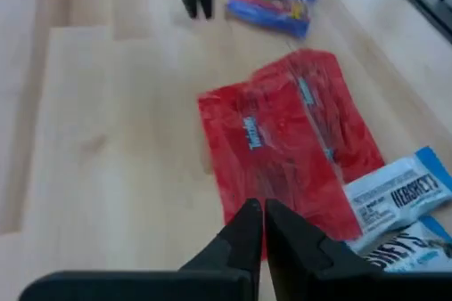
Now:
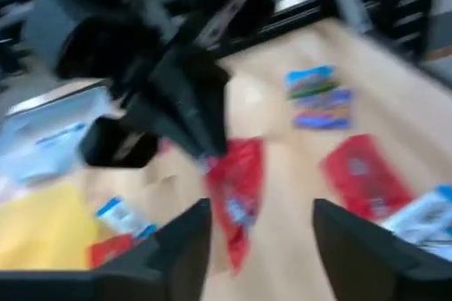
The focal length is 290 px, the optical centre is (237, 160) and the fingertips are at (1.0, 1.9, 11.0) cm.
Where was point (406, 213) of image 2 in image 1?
[376, 183]
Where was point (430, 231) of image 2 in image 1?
[404, 218]
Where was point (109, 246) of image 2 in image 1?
out of view
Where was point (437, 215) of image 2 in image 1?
[415, 193]
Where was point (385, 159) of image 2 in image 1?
[349, 93]
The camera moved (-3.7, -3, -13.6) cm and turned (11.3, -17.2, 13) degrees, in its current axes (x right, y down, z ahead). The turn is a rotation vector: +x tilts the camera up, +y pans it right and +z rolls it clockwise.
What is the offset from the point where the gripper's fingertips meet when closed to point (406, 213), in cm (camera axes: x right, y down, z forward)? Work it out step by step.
In image 1: (376, 183)
Lens distortion: small
With the camera's turn undone = (376, 183) rotated by (-11.3, 17.2, -13) degrees = (521, 202)
Shift in x = 521 − 406 = 115 px
Pixels from centre = 521 − 237 = 284 px
Depth = (focal length × move right − pixels from centre × move ahead) ÷ shift = (290 × (-3.7) − 284 × (-13.6)) ÷ 115 = (-1073 − (-3862.4)) ÷ 115 = 2789.4 ÷ 115 = 24.3 cm
Right of the camera ≈ 14.4 cm
Down from the camera ≈ 4.5 cm
Offset = (right, down, depth) − fingertips = (14.4, 4.5, 24.3) − (1.0, 1.9, 11.0) = (13.4, 2.6, 13.3) cm
Between the fingers? no
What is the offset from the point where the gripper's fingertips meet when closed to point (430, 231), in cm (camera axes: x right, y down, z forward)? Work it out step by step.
In image 1: (404, 218)
Lens distortion: small
With the camera's turn undone = (404, 218) rotated by (-11.3, 17.2, -13) degrees = (586, 241)
Shift in x = 586 − 430 = 156 px
Pixels from centre = 586 − 237 = 349 px
Depth = (focal length × move right − pixels from centre × move ahead) ÷ shift = (290 × (-3.7) − 349 × (-13.6)) ÷ 156 = (-1073 − (-4746.4)) ÷ 156 = 3673.4 ÷ 156 = 23.5 cm
Right of the camera ≈ 15.8 cm
Down from the camera ≈ 5.8 cm
Offset = (right, down, depth) − fingertips = (15.8, 5.8, 23.5) − (1.0, 1.9, 11.0) = (14.8, 3.9, 12.5) cm
Between the fingers? no
